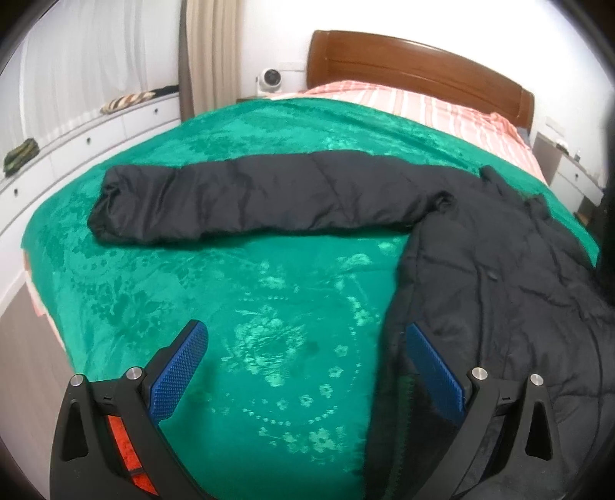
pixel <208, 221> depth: 23cm.
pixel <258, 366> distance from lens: 15cm.
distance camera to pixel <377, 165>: 32cm.
